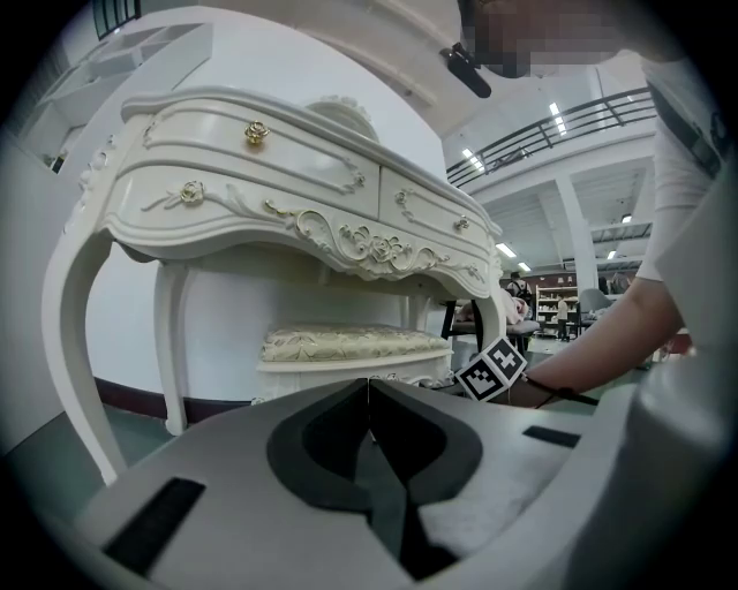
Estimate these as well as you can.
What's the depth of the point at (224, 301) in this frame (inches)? 18.5
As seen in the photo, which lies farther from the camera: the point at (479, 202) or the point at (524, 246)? point at (524, 246)
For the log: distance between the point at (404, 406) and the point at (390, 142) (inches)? 48.0
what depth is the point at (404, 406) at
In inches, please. 3.0
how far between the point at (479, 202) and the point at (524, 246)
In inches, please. 123.4
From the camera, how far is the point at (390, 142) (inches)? 32.5
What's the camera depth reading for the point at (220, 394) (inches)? 17.6
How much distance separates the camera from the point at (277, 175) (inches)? 6.9
